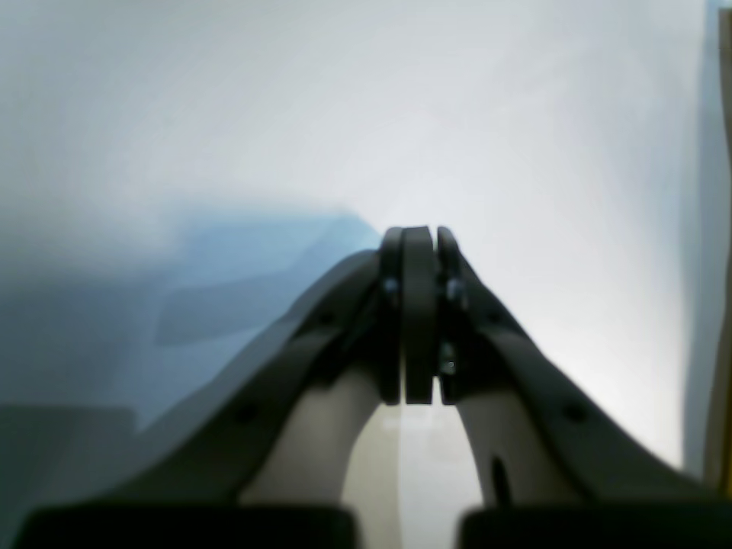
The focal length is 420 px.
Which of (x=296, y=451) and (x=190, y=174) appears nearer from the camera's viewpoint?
(x=296, y=451)

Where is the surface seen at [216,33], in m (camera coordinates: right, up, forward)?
(-0.041, 0.067, 0.122)

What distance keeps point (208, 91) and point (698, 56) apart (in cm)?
18.5

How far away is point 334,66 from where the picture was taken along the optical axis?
0.13 meters

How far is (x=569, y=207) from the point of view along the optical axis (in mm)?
134

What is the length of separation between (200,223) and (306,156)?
34mm

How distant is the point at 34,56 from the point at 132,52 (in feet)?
0.07

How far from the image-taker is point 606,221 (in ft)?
0.45

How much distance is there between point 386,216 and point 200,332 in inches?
2.33

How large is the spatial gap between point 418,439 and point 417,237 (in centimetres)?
5.8

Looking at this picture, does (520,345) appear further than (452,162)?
No

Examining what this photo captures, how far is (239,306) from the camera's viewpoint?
0.12 m

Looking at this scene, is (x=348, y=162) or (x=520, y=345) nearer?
(x=520, y=345)

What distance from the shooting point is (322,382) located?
7.4 centimetres

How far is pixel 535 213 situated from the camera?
13.2 centimetres

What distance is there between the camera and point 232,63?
4.77 inches

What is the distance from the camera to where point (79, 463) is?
106 millimetres

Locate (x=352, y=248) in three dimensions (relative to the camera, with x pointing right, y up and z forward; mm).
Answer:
(-3, 7, 122)

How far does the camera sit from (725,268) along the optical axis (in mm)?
145

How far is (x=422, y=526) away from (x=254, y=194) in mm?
105

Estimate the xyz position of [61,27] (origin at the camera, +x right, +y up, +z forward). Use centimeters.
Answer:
(-7.8, 6.4, 11.6)
